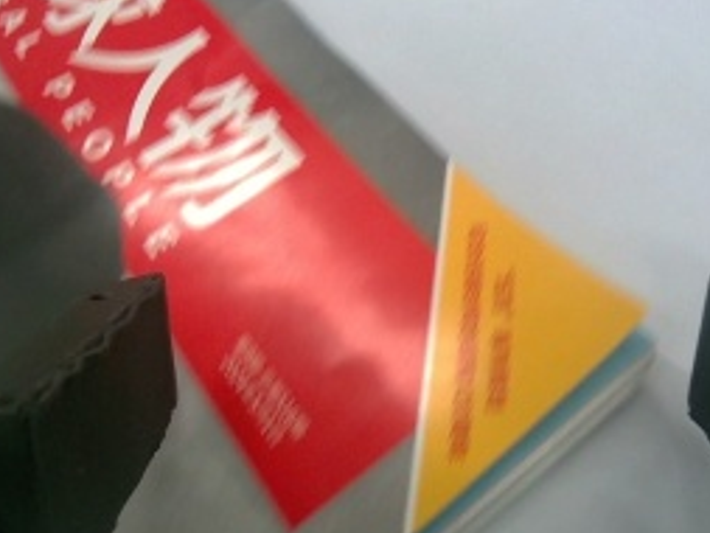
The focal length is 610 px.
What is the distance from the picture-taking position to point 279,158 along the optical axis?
133 mm

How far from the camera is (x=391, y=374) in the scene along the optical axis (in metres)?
0.11

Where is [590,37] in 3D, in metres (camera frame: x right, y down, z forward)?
(0.057, -0.055, 0.144)

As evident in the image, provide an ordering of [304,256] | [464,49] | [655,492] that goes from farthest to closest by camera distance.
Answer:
[464,49]
[304,256]
[655,492]

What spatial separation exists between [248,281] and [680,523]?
0.286 feet

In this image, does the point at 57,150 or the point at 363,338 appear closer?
the point at 363,338

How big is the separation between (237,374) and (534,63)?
0.320 ft

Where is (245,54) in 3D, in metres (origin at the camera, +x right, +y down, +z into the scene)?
(-0.026, -0.051, 0.147)

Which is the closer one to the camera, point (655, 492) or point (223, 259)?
point (655, 492)

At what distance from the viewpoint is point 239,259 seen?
123 millimetres

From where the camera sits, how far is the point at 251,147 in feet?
0.44

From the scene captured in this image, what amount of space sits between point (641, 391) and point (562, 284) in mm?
23

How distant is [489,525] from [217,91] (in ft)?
0.35

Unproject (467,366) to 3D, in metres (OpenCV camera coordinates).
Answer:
(0.020, 0.018, 0.109)

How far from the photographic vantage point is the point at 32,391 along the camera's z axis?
2.43 inches

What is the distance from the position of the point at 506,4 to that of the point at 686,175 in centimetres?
6.1

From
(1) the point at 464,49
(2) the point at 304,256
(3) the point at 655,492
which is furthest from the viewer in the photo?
(1) the point at 464,49

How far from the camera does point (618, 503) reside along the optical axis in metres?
0.10

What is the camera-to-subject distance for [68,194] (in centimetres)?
13.3

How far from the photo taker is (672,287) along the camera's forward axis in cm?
11.5

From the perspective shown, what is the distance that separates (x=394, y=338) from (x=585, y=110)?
0.07 metres

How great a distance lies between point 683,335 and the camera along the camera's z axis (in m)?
0.11

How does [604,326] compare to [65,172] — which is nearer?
[604,326]
